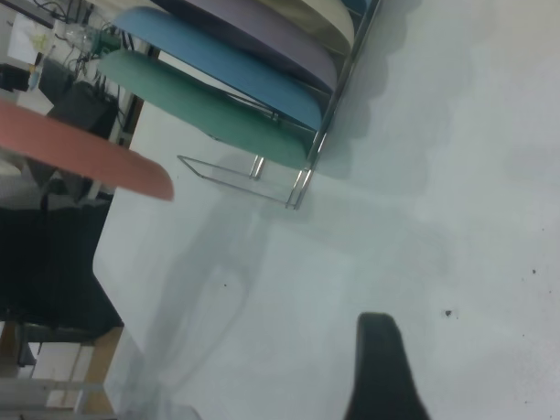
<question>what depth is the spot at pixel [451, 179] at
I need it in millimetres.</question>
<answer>Approximately 411 mm.</answer>
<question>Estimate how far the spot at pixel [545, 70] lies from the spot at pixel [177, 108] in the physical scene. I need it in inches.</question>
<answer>roughly 9.8 in</answer>
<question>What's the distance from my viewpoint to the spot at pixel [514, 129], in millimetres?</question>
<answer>It's about 380 mm away.</answer>
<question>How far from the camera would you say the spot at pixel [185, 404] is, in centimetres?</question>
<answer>The depth is 63.5 cm.</answer>
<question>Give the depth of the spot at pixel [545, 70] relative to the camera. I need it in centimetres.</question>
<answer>It's roughly 37.1 cm from the lens.</answer>
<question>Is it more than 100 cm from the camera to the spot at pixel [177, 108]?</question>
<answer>no</answer>
